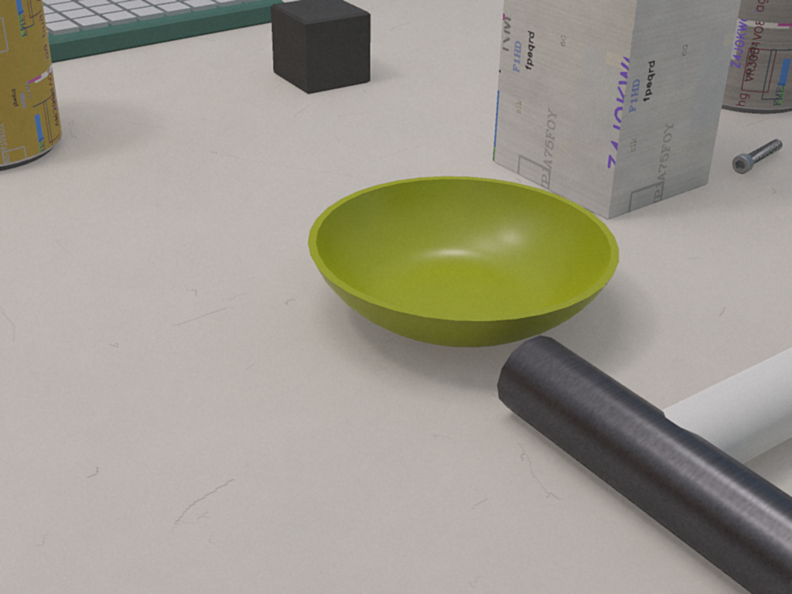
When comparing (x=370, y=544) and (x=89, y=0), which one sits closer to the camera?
(x=370, y=544)

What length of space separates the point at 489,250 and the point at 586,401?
12.9cm

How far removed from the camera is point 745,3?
565 millimetres

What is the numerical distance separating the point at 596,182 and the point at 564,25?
6.9cm

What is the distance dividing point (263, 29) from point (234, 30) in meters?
0.02

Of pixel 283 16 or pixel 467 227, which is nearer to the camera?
pixel 467 227

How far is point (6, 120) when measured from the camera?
496 millimetres

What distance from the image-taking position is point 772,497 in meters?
0.28

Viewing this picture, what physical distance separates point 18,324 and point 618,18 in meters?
0.26

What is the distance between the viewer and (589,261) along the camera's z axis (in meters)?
0.40

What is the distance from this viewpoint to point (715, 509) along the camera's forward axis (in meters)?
0.28

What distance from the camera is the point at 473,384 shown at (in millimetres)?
365

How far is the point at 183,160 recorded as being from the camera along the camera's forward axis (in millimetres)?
524

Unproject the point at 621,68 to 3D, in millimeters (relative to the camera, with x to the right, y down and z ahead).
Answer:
(93, -94, 442)

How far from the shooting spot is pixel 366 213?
1.405 ft

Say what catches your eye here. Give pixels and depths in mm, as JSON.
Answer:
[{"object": "block", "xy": [321, 44], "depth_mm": 596}]

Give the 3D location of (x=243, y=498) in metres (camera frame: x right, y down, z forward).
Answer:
(-0.045, 0.059, 0.313)

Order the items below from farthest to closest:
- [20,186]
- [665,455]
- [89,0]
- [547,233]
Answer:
[89,0] → [20,186] → [547,233] → [665,455]
